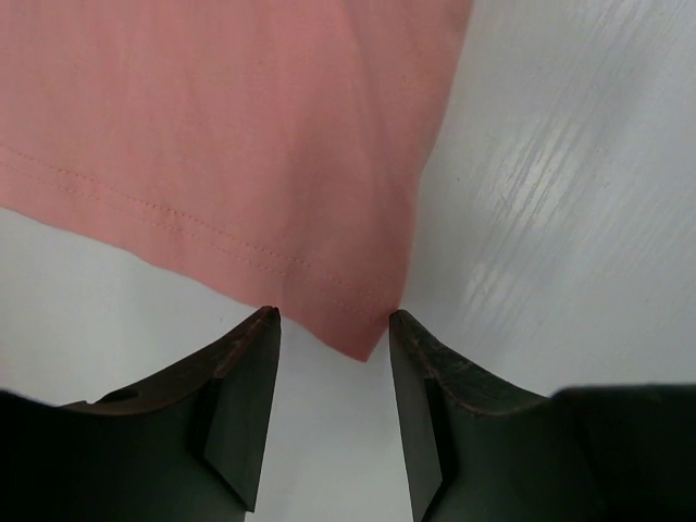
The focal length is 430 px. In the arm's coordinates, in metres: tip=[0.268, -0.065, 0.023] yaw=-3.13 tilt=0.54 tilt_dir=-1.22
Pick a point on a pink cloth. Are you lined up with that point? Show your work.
Pink cloth: at (243, 141)
Going straight down, the gripper lands at: (340, 300)
Error right in the picture ≈ -0.032 m
Error up in the picture ≈ 0.057 m
Picture right, in the arm's axes = (cos(yaw), sin(yaw)) = (cos(-3.13), sin(-3.13)) = (-1.000, -0.012)
Picture up, in the arm's axes = (-sin(yaw), cos(yaw)) = (0.012, -1.000)
Move = error right * picture right + error up * picture up = -0.032 * (-1.000, -0.012) + 0.057 * (0.012, -1.000) = (0.033, -0.057) m
Goal = tip + move = (0.268, -0.065) + (0.033, -0.057) = (0.301, -0.122) m
Distance to move = sqrt(0.033^2 + (-0.057)^2) = 0.066 m
Lined up (within 0.02 m)? 0.066 >= 0.02, so no
